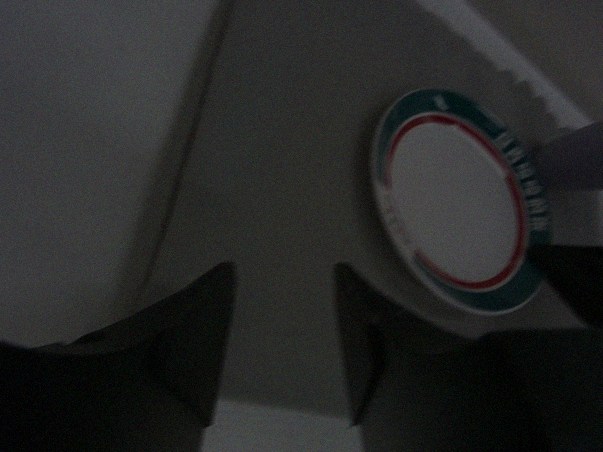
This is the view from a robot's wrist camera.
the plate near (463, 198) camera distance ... 33.8 centimetres
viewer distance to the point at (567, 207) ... 44.8 centimetres
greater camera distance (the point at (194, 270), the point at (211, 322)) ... The point at (194, 270)
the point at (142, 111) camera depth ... 21.5 centimetres
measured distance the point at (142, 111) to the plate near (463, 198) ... 27.3 centimetres
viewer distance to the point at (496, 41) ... 46.4 centimetres
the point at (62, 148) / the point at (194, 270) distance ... 9.4 centimetres
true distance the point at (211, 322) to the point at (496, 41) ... 52.1 centimetres
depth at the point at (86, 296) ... 18.2 centimetres
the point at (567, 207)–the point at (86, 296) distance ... 51.2 centimetres
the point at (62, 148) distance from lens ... 19.0 centimetres
